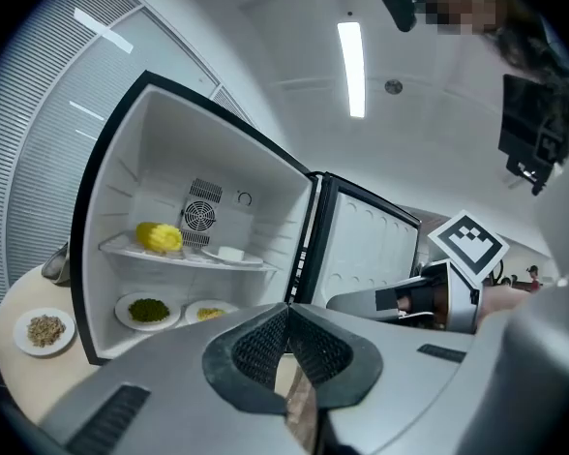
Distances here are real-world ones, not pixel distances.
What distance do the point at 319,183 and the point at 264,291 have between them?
31.9 cm

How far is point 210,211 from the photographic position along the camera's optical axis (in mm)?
385

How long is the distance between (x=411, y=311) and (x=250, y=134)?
1.066ft

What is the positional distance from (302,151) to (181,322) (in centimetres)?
334.8

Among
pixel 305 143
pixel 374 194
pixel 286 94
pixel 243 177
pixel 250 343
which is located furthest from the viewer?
pixel 305 143

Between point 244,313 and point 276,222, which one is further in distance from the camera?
point 276,222

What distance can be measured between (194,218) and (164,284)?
19.8cm

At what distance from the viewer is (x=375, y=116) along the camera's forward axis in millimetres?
1777

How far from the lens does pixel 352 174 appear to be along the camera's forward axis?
8.312 ft

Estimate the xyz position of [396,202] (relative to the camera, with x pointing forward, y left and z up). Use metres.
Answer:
(2.206, -1.982, 0.444)

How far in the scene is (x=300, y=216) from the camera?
1.141 feet

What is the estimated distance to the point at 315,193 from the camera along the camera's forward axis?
35.5cm

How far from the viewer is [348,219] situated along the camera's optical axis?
34.2 centimetres

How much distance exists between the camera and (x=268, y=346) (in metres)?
0.077

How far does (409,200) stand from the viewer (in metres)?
2.087

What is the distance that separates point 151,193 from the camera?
28.0 cm

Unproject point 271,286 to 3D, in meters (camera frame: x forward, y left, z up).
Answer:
(0.358, 0.034, -0.151)

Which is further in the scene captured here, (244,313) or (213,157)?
(213,157)

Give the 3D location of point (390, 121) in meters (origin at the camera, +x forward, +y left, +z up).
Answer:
(1.732, -1.694, 1.710)

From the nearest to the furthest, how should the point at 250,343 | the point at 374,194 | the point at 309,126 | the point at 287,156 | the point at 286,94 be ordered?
the point at 250,343 < the point at 287,156 < the point at 374,194 < the point at 286,94 < the point at 309,126

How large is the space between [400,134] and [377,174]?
32.84 inches

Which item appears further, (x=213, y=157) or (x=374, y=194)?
(x=374, y=194)

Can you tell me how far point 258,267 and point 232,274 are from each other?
0.563 ft
